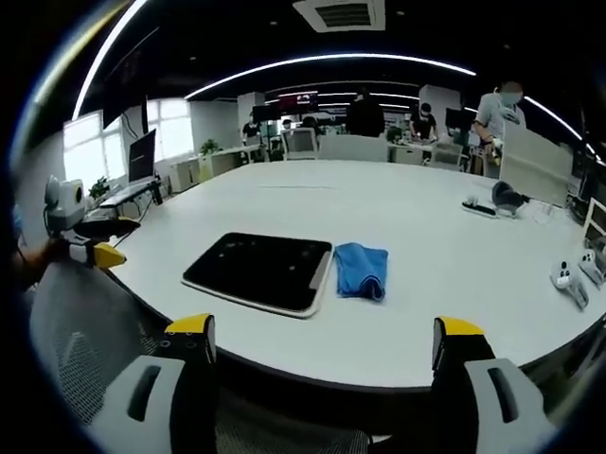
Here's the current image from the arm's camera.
(1) the camera and the spot at (411,146) less than 100 centimeters apart? Reply YES or NO.
Solution: NO.
(2) I need to know: is the spot at (333,186) nearer the camera than the spot at (362,270) is? Reply YES or NO.
Solution: NO.
(3) nearer the camera? the spot at (325,147) or the spot at (446,279)
Answer in a sentence.
Solution: Out of the spot at (325,147) and the spot at (446,279), closest to the camera is the spot at (446,279).
(4) How far away from the viewer does the spot at (342,93) sit (centimeters)? Answer in a sentence.
Solution: The spot at (342,93) appears at a camera distance of 511.7 centimeters.
(5) How far is the spot at (351,238) from the spot at (333,186) (centimeters)? Answer in a sentence.
Solution: As the crow flies, the spot at (351,238) to the spot at (333,186) is 35.2 centimeters.
